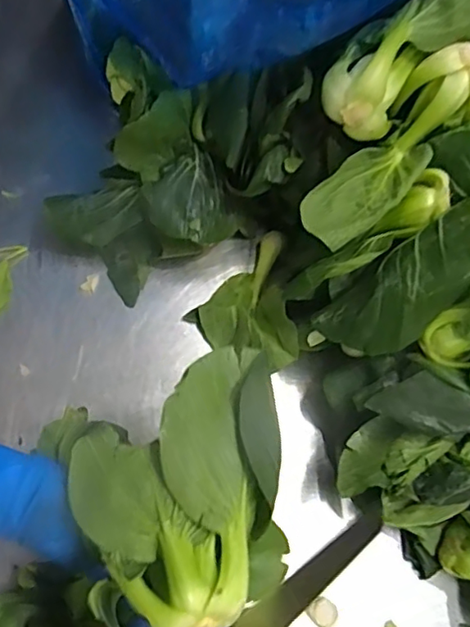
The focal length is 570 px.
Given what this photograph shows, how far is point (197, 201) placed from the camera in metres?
0.506

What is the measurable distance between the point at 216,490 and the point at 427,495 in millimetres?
187

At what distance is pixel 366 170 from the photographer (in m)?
0.471

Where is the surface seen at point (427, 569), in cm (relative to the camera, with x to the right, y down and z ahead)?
(15.7, 21.2, 46.8)

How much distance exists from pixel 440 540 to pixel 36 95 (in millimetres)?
545

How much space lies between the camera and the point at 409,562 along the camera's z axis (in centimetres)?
47.3

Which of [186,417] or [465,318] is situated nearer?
[186,417]

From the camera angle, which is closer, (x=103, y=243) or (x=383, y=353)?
(x=383, y=353)

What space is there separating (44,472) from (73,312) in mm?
205

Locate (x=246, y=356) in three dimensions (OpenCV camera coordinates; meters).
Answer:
(0.006, 0.029, 0.374)

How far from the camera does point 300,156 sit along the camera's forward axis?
0.495 meters

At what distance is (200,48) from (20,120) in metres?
0.257

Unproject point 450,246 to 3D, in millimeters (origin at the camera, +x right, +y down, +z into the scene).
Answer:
(137, -39, 415)

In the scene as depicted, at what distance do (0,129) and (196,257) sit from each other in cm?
22.4

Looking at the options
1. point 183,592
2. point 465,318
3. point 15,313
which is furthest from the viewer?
point 15,313

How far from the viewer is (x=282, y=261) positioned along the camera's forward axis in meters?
0.551

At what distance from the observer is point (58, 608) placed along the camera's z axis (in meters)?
0.392

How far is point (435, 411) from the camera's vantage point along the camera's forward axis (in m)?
0.426

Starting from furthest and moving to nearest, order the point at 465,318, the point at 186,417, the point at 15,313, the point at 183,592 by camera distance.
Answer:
1. the point at 15,313
2. the point at 465,318
3. the point at 186,417
4. the point at 183,592

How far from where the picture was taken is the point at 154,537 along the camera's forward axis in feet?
1.007

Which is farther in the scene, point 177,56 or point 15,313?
point 15,313

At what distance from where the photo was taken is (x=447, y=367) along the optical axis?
0.439 meters

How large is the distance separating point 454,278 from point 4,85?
447 millimetres
